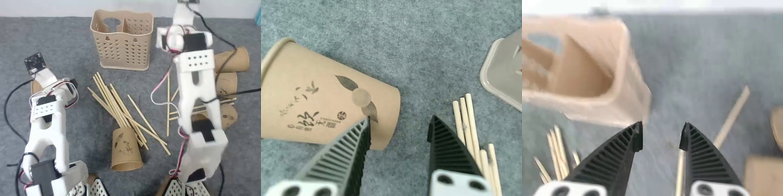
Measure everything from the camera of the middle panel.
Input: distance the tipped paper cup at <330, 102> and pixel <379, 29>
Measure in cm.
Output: 11.9
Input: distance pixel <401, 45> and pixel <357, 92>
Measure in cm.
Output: 9.8
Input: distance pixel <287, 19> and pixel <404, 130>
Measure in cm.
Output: 16.7
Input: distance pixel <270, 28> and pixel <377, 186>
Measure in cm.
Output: 19.0
